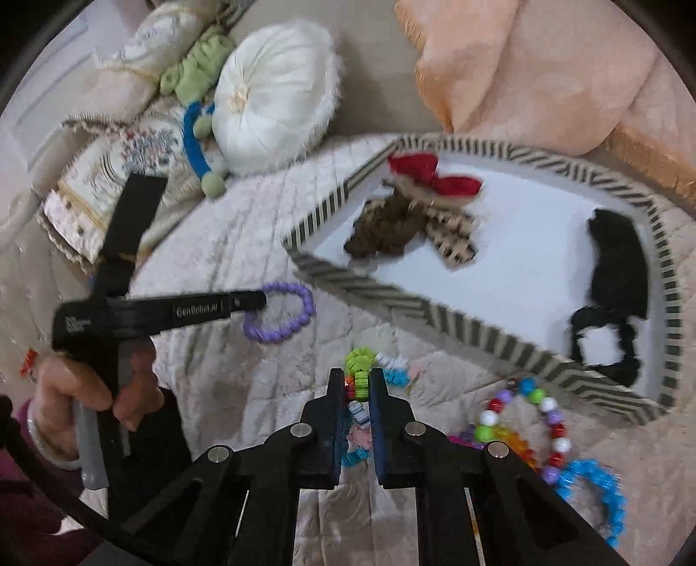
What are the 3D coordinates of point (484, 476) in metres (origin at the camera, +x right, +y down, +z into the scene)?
(0.036, 0.045, 0.056)

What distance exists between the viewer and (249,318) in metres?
0.239

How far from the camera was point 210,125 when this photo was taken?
50.0cm

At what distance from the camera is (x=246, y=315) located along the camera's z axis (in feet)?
0.800

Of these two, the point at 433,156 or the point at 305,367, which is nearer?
the point at 305,367

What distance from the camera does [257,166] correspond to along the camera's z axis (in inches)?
18.59

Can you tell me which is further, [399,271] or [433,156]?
[433,156]

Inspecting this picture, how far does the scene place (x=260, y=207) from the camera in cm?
39.0

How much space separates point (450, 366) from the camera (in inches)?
6.29

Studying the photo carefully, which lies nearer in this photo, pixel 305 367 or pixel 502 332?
pixel 502 332

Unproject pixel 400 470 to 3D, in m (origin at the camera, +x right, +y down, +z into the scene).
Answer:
(0.014, 0.043, 0.062)

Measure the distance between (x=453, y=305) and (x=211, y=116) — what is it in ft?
2.402

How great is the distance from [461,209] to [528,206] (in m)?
0.088

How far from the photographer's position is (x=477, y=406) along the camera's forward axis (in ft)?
0.456

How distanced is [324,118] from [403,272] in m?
0.350

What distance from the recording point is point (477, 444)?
11.5cm

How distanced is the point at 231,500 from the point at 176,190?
695mm

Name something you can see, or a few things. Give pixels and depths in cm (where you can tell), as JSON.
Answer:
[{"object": "peach blanket", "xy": [544, 65]}, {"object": "multicoloured bead bracelet", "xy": [527, 418]}, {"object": "red bow", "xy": [435, 176], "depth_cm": 24.2}, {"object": "round white cushion", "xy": [274, 92], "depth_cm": 35.2}]
